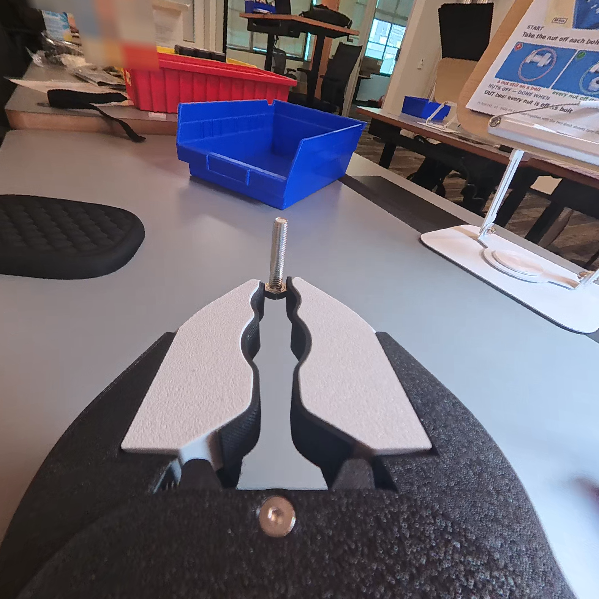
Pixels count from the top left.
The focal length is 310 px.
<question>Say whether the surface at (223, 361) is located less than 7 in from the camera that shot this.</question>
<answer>Yes.</answer>
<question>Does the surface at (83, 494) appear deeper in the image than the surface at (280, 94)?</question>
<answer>No.</answer>
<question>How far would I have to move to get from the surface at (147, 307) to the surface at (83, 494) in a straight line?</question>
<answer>8.8 in.</answer>
